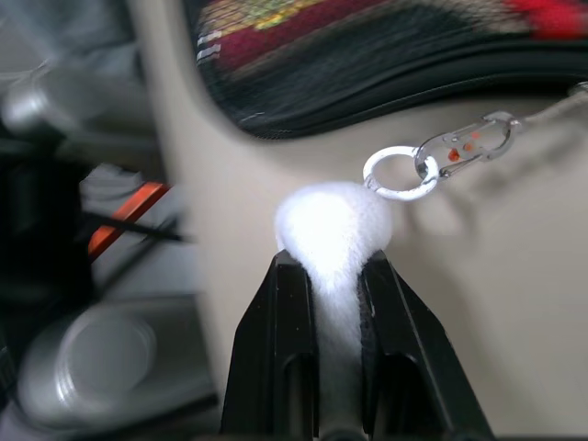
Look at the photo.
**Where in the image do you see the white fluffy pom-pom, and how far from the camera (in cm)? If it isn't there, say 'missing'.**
[333, 227], 7.9 cm

